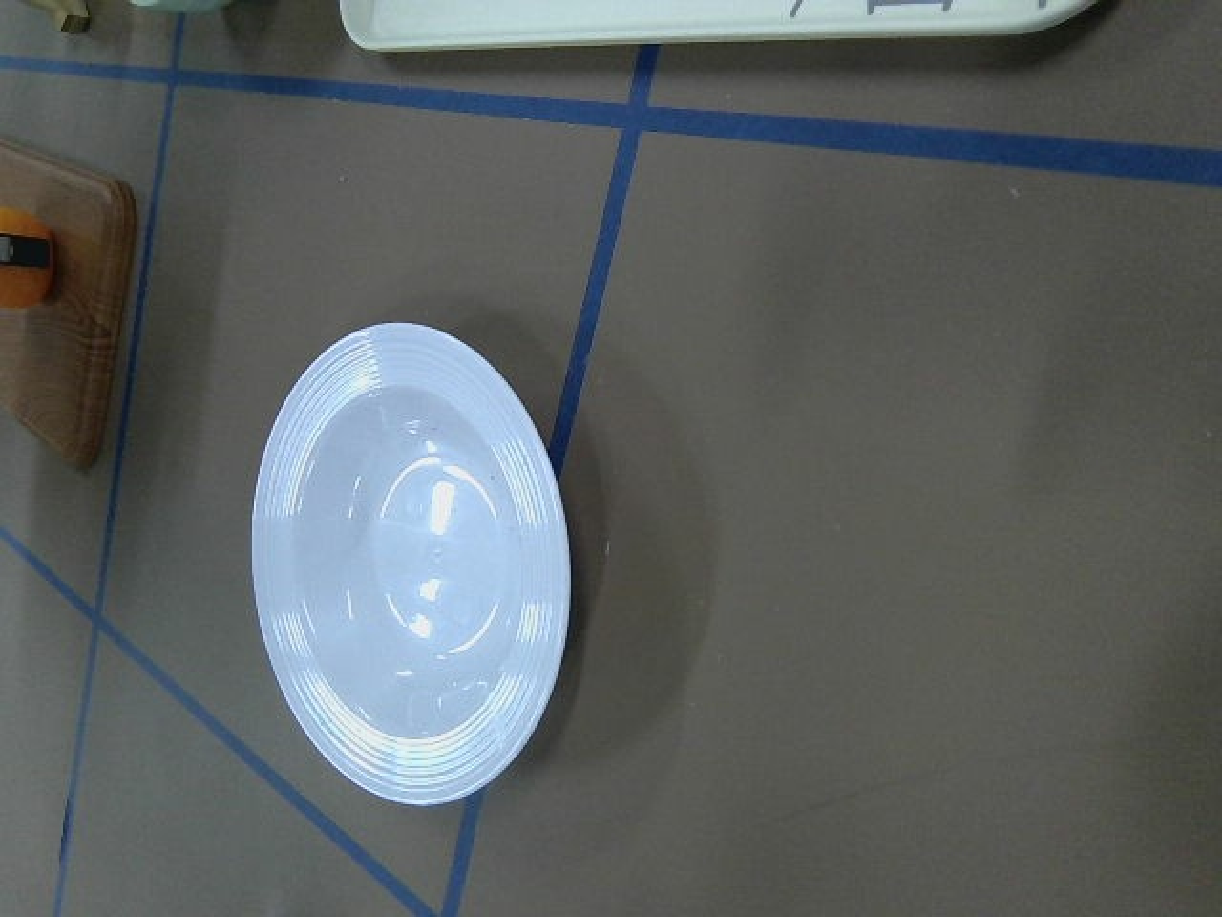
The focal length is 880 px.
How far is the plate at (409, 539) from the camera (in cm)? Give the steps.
Actual span ≈ 21.7 cm
Opposite edges: (410, 325), (410, 803)
Apparent span = 803 - 325 = 478 px
Distance = focal length × actual span / apparent span = 880 × 21.7 / 478 = 39.9 cm
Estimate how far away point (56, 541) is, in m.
0.710
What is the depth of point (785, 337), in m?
0.328
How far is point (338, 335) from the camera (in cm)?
48.8
